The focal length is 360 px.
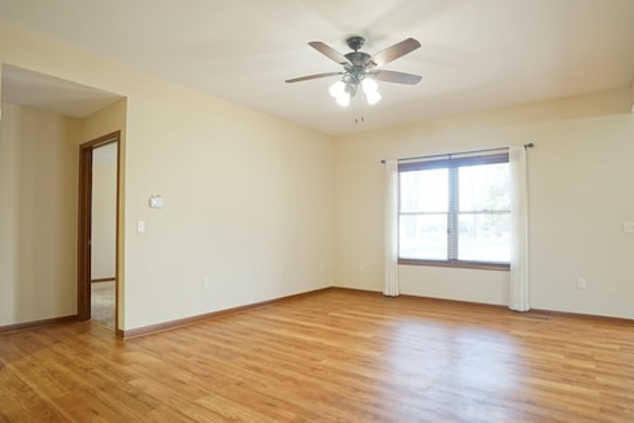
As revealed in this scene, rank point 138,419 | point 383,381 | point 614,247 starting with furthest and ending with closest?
1. point 614,247
2. point 383,381
3. point 138,419

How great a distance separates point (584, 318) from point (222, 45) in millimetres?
5316

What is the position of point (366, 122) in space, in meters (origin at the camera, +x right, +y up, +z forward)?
(0.80, 1.46, 5.97)

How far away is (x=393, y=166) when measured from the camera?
6.08 meters

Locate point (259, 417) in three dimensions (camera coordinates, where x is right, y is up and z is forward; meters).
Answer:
(-0.36, -1.29, 2.16)

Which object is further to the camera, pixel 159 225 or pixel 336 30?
pixel 159 225

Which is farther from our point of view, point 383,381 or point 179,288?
point 179,288

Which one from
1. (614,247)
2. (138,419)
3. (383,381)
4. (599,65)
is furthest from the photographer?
(614,247)

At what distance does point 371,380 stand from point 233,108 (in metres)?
3.83

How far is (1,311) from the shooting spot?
12.7 ft

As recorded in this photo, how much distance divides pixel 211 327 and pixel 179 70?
2921 mm

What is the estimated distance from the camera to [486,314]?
4.83m

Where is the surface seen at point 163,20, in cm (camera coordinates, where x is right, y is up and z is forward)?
(-126, 156, 293)

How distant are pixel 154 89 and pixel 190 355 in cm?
288

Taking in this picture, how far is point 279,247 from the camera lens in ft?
18.5

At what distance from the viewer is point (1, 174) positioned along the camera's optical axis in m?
3.94

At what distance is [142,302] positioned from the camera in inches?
149

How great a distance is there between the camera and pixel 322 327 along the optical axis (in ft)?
13.7

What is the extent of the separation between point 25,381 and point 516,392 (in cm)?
366

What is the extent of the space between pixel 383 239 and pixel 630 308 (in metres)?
3.31

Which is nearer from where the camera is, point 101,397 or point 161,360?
point 101,397

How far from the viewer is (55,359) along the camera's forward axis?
10.1ft

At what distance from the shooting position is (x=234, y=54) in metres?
3.50
